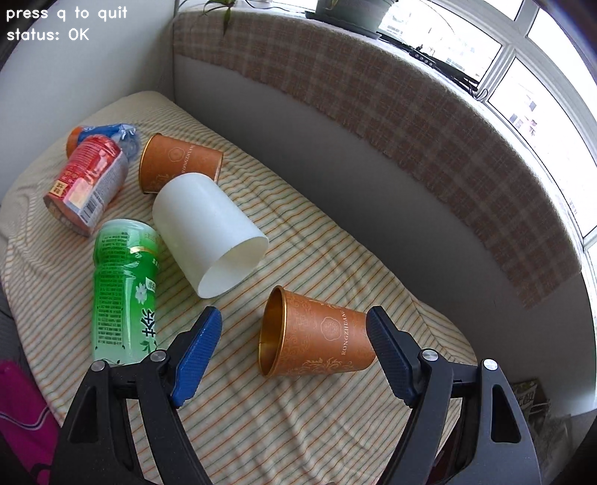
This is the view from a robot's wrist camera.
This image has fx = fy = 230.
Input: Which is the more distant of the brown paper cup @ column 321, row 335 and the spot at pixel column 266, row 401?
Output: spot at pixel column 266, row 401
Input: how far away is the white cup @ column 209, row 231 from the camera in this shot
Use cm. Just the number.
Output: 15.4
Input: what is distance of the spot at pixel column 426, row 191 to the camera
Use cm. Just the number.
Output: 26.3
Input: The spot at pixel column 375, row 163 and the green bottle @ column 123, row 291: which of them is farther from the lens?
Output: spot at pixel column 375, row 163
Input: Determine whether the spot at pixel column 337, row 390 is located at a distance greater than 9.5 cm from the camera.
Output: yes
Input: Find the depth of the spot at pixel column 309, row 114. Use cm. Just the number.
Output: 30.6
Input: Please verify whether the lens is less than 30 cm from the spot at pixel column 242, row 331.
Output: yes
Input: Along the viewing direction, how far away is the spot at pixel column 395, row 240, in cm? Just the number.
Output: 34.4
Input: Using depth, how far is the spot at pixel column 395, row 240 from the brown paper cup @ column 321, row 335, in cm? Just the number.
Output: 25.6
